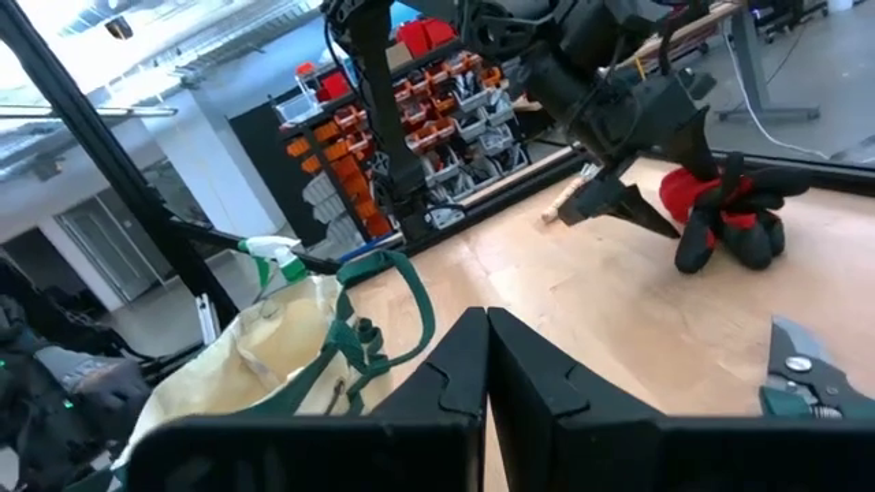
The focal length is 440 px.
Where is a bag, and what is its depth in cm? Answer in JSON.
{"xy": [241, 383], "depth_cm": 34.9}
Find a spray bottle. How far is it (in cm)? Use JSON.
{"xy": [268, 248], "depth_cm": 64.4}
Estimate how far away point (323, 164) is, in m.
2.989
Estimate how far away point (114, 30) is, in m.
4.052
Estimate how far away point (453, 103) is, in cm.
246.8
